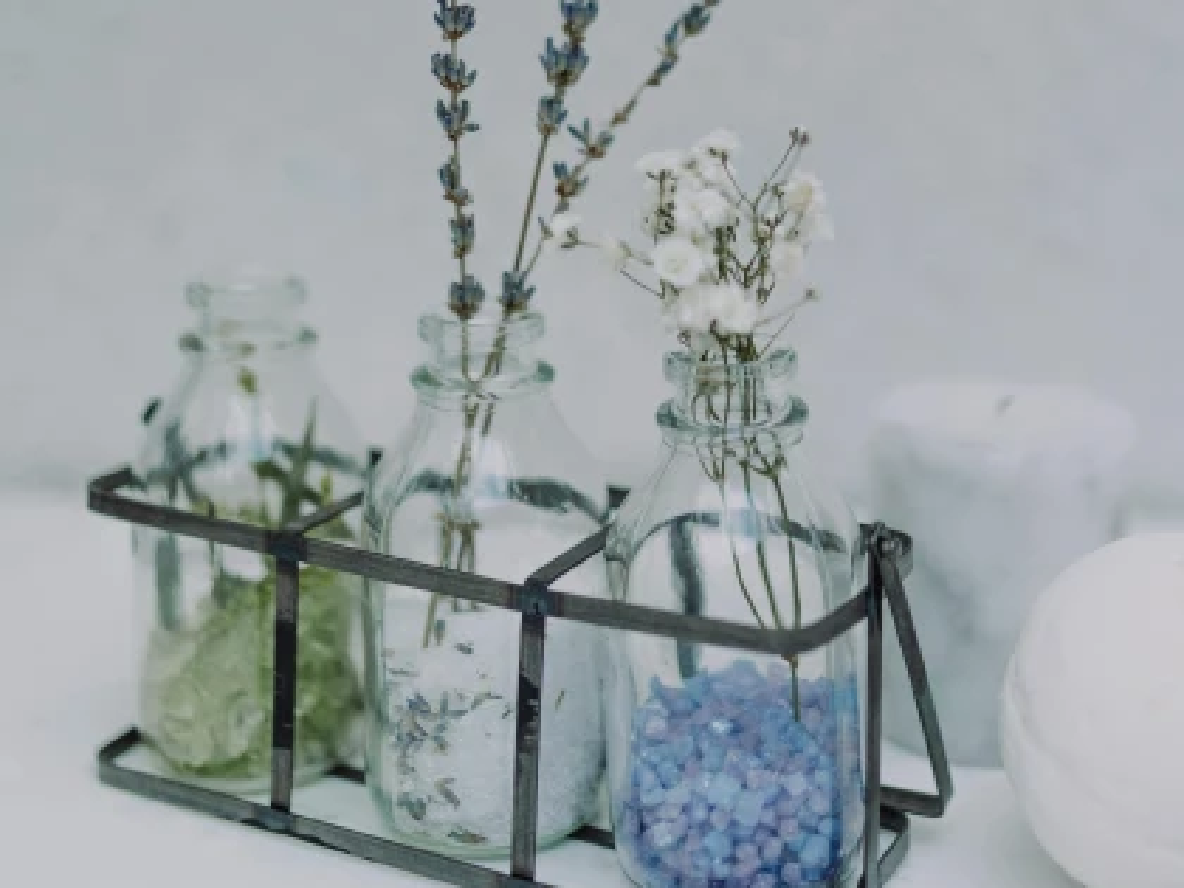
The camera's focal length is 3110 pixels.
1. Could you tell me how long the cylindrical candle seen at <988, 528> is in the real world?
7.5 cm
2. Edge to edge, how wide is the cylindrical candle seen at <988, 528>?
5.0 cm
